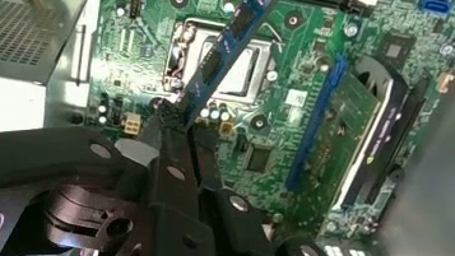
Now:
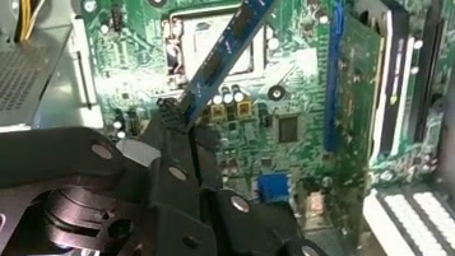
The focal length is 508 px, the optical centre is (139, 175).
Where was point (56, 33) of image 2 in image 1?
[69, 1]
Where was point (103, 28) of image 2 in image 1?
[119, 11]
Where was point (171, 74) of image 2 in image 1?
[168, 75]
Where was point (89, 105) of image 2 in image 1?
[78, 81]
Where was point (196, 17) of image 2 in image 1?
[210, 28]
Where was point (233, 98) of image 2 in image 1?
[219, 116]
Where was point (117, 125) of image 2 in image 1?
[101, 109]
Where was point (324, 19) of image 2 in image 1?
[324, 68]
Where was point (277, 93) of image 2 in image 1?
[259, 123]
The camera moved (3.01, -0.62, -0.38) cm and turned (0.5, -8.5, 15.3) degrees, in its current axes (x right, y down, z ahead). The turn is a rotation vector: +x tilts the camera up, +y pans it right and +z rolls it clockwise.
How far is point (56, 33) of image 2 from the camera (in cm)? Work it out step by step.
Match in image 1: (69, 1)
Lens distortion: small
Without the rotation = (69, 1) rotated by (-0.5, 8.5, -15.3) degrees = (102, 23)
Parallax in x = 102 - 56 = 46 px
Pixels from centre = 102 - 139 = -37 px
Depth = (focal length × move right - pixels from centre × move ahead) / parallax = (508 × 3.01 - (-37) × (-0.38)) / 46 = (1529.08 - 14.06) / 46 = 1515.02 / 46 = 32.9 cm
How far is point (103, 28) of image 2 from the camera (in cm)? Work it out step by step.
Match in image 1: (119, 11)
Lens distortion: small
Without the rotation = (119, 11) rotated by (-0.5, 8.5, -15.3) degrees = (152, 17)
Parallax in x = 152 - 103 = 49 px
Pixels from centre = 152 - 139 = 13 px
Depth = (focal length × move right - pixels from centre × move ahead) / parallax = (508 × 3.01 - 13 × (-0.38)) / 49 = (1529.08 - (-4.94)) / 49 = 1534.02 / 49 = 31.3 cm
